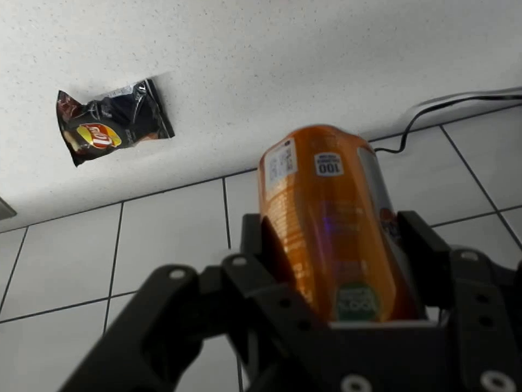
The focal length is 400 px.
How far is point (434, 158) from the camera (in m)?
0.667
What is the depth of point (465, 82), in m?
0.636
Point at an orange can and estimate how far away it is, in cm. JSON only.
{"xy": [327, 211], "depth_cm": 13.3}
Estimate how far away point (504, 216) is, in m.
0.574
